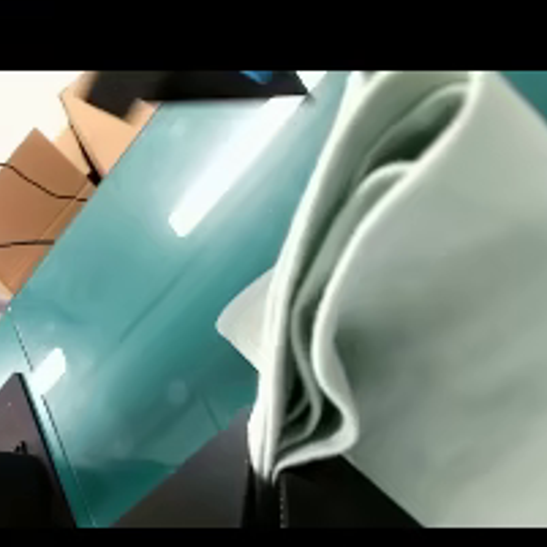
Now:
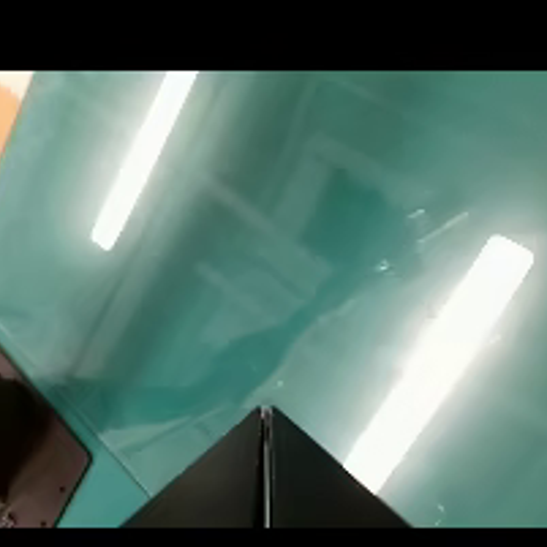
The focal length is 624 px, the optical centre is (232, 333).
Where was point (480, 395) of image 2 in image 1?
out of view
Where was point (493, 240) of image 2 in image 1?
out of view
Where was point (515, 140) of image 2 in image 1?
out of view
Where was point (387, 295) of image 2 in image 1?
out of view
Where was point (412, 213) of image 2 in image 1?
out of view
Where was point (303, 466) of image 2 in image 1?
on the gripper
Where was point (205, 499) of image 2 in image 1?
on the gripper
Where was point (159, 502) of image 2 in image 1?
on the gripper
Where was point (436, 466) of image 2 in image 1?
out of view
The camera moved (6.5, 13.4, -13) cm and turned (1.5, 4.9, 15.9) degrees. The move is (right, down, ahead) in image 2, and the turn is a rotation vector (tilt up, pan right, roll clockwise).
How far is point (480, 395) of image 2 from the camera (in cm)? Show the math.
Same point in image 1: out of view, so can't triangulate
Depth ≈ 44.6 cm
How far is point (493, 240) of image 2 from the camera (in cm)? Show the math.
Same point in image 1: out of view, so can't triangulate
Depth ≈ 44.6 cm
